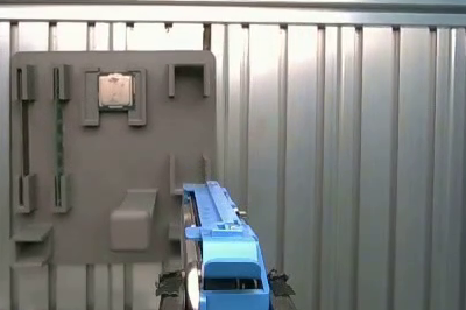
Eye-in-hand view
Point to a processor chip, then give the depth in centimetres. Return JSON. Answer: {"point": [114, 91], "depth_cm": 45.1}
